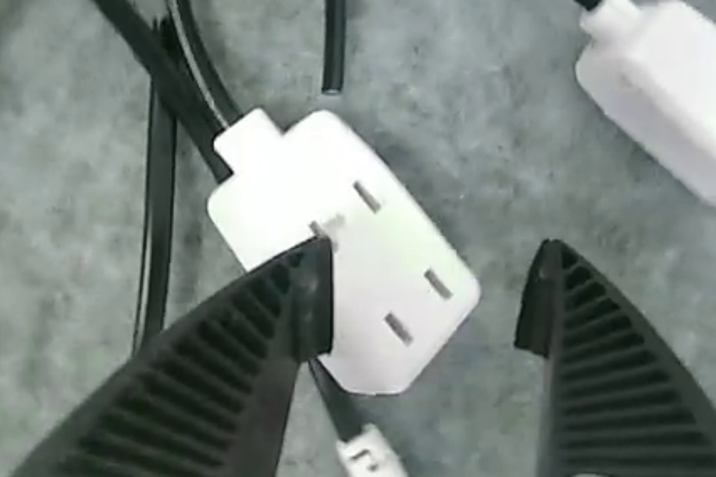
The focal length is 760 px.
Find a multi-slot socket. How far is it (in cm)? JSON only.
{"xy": [359, 226], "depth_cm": 14.6}
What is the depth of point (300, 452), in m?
0.171
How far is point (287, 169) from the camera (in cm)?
14.7
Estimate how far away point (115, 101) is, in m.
0.166
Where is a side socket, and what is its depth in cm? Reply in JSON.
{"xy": [705, 101], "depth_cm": 16.1}
